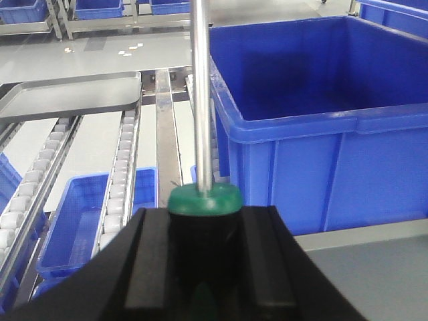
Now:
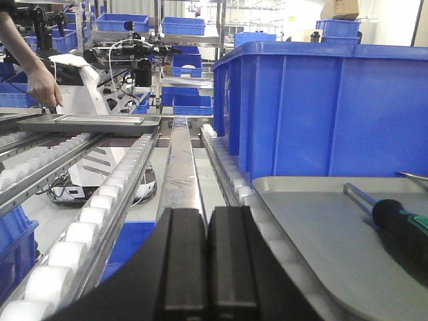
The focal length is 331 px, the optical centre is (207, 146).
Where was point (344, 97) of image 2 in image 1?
[342, 164]
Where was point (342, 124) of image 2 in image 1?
[338, 187]
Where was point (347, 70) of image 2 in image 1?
[347, 143]
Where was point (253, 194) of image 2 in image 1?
hidden
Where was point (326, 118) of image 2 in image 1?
[322, 184]
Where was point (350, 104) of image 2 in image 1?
[349, 170]
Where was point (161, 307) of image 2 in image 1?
on the gripper
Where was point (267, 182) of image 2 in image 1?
hidden
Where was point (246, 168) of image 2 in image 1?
hidden
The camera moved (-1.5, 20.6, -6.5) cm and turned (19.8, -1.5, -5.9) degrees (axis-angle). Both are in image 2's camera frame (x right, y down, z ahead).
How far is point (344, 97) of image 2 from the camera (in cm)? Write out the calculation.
In image 1: (342, 164)
Lens distortion: small
Corrected for the turn = (342, 164) rotated by (-19.8, 1.5, 5.9) degrees = (356, 303)
Shift in y = 303 - 97 = 206 px
Pixels from centre = 303 - 146 = 157 px
Depth = (focal length · move down - pixels from centre · move ahead) / shift = (331 · 20.6 - 157 · (-6.5)) / 206 = (6818.6 - (-1020.5)) / 206 = 7839.1 / 206 = 38.1 cm
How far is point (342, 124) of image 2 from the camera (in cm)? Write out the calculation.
In image 1: (338, 187)
Lens distortion: small
Corrected for the turn = (338, 187) rotated by (-19.8, 1.5, 5.9) degrees = (353, 331)
Shift in y = 331 - 124 = 207 px
Pixels from centre = 331 - 146 = 185 px
Depth = (focal length · move down - pixels from centre · move ahead) / shift = (331 · 20.6 - 185 · (-6.5)) / 207 = (6818.6 - (-1202.5)) / 207 = 8021.1 / 207 = 38.7 cm
